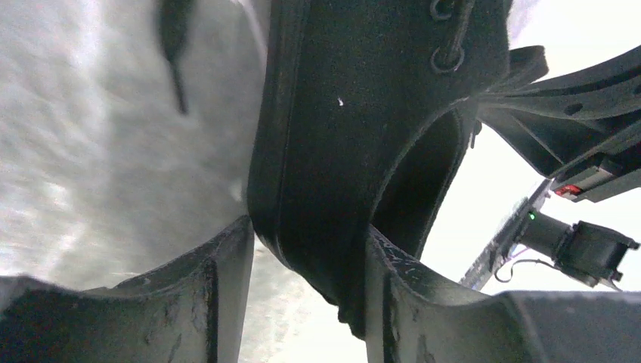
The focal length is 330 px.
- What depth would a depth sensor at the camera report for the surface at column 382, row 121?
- 12.1 centimetres
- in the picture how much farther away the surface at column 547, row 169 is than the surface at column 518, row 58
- 4.3 centimetres
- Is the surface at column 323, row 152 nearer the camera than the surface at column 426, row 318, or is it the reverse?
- the surface at column 426, row 318
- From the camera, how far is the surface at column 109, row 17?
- 9.0 centimetres
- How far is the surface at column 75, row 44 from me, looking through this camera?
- 8.7 centimetres
